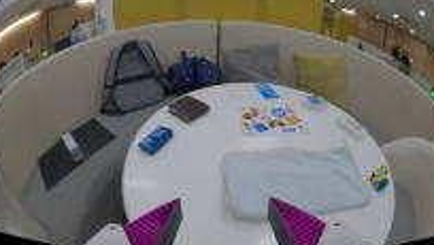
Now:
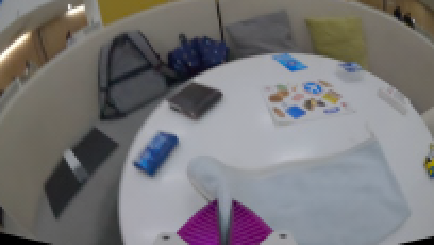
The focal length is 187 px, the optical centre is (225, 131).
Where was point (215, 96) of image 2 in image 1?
[204, 108]
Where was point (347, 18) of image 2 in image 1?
[332, 56]
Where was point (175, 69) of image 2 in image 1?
[173, 81]
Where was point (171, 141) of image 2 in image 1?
[168, 134]
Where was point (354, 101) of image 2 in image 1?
[310, 125]
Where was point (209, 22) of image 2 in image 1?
[209, 45]
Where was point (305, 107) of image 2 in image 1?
[268, 125]
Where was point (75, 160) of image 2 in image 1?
[73, 143]
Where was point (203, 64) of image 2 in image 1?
[197, 82]
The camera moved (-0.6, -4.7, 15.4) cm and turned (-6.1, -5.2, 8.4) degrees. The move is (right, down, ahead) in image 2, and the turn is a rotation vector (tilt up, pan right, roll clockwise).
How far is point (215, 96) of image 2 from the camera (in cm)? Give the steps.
Same point in image 1: (204, 108)
Lens distortion: small
With the camera's turn undone = (204, 108) rotated by (6.1, 5.2, -8.4) degrees = (216, 90)
Parallax in y = 90 - 96 = -6 px, too small to triangulate
Depth ~ 43.9 cm
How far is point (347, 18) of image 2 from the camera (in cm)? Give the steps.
Same point in image 1: (332, 56)
Lens distortion: too large to triangulate
Depth ~ 84.1 cm
